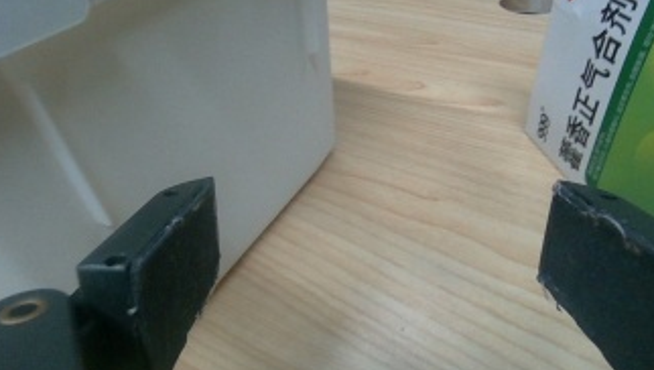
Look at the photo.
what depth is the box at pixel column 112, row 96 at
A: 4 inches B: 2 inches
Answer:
A
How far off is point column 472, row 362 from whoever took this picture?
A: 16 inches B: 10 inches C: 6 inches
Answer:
C
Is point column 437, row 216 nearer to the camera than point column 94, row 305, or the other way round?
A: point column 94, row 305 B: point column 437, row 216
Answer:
A
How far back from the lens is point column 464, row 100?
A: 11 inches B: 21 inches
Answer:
A
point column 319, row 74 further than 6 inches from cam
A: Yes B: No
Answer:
A
